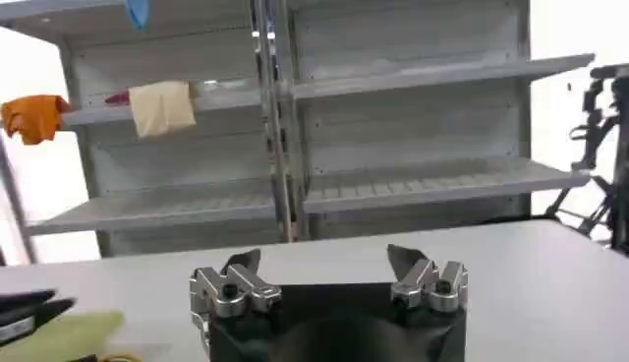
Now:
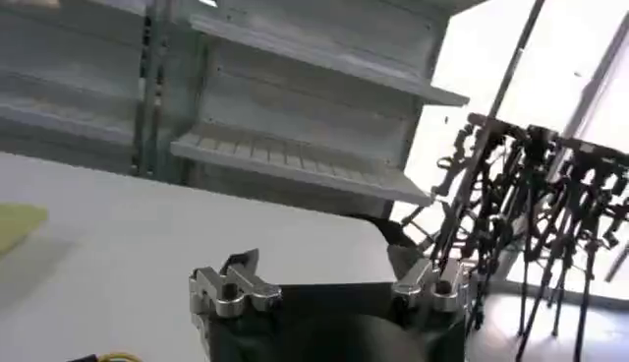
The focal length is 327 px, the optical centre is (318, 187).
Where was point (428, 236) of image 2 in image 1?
[585, 219]
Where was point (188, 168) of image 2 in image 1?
[315, 222]
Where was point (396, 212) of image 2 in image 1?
[537, 204]
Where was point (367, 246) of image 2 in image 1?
[564, 247]
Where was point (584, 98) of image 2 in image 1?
out of view
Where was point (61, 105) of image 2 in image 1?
[207, 200]
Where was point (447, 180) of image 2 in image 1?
[589, 150]
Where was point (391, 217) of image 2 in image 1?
[533, 211]
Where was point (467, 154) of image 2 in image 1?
[608, 114]
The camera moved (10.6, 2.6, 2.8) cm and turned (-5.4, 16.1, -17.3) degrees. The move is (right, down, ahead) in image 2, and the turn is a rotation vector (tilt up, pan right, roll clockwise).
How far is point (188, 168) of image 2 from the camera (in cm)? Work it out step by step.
Same point in image 1: (315, 222)
Lens distortion: small
Without the rotation = (315, 222) rotated by (5.4, -16.1, 17.3) degrees = (216, 175)
Disparity in x = 216 − 188 = 28 px
Pixels from centre = 216 − 318 = -102 px
Depth = (focal length × move right − pixels from centre × move ahead) ÷ disparity = (327 × 10.6 − (-102) × 2.8) ÷ 28 = (3466.2 − (-285.6)) ÷ 28 = 3751.8 ÷ 28 = 134.0 cm
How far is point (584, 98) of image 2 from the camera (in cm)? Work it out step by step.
Same point in image 1: out of view, so can't triangulate
Estimated depth ≈ 180.4 cm
